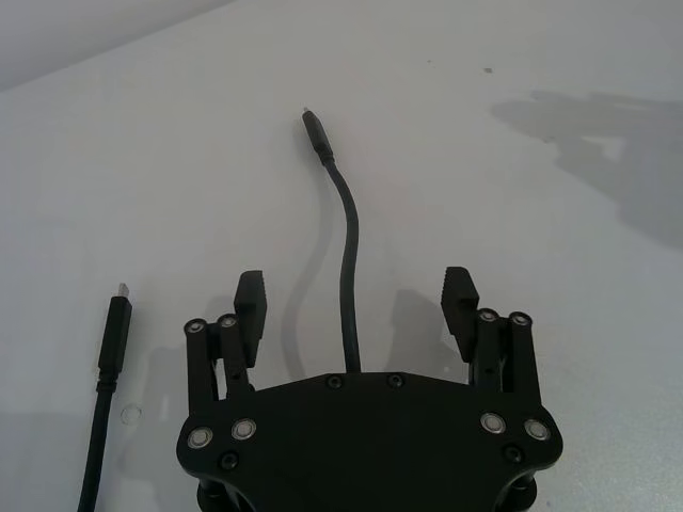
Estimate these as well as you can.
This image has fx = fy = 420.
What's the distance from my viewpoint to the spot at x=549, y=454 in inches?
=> 3.7
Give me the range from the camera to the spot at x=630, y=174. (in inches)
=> 8.7
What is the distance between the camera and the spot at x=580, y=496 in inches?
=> 5.7
